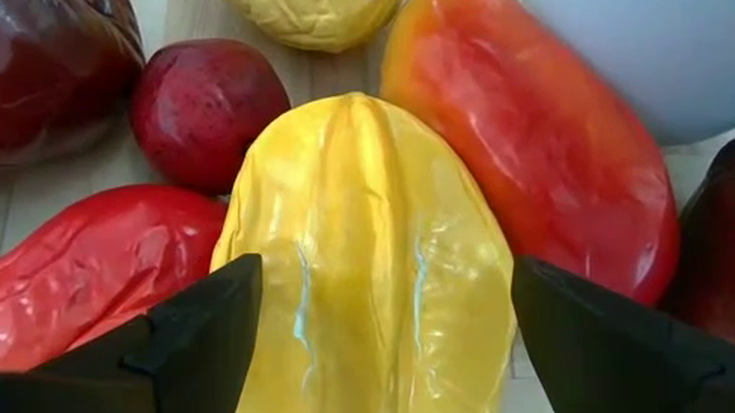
Answer: to be horizontally centred in the photo, the red wrinkled pepper moves right.
Measured against the orange-red fruit at <532, 128>, the small dark red fruit at <205, 107> falls to the left in the image.
To place the small dark red fruit at <205, 107> at the ribbed yellow fruit at <365, 272>, the robot would have to move it horizontally to the right in the image.
Along the image's vertical axis, the ribbed yellow fruit at <365, 272> is displaced from the orange-red fruit at <532, 128> in this direction: down.
For the red wrinkled pepper versus the small dark red fruit at <205, 107> in the camera frame, the vertical direction is down.
